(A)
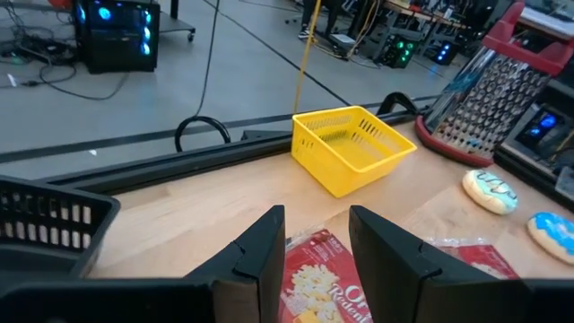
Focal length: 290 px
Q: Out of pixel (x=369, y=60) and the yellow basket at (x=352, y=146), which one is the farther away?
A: Pixel (x=369, y=60).
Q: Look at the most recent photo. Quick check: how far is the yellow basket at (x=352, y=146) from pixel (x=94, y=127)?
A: 1.56 m.
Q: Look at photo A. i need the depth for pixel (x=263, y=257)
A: 0.07 m.
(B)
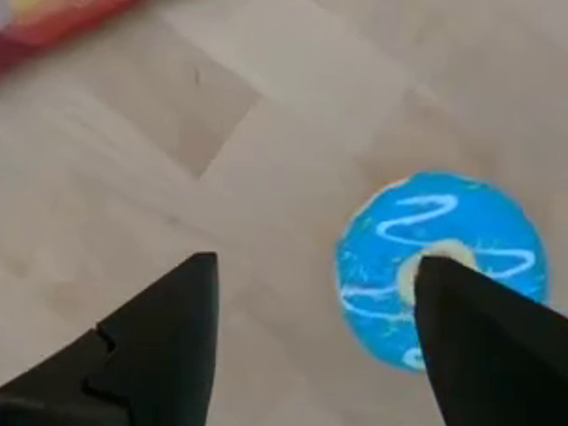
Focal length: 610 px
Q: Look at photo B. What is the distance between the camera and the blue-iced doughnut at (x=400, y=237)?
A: 0.25 m.
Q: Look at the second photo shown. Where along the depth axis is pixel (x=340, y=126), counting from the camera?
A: 0.27 m.
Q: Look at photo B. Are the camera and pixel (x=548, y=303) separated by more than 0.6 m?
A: No.
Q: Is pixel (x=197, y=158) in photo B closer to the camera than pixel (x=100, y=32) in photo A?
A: Yes.
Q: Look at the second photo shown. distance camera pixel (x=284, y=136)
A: 0.27 m.
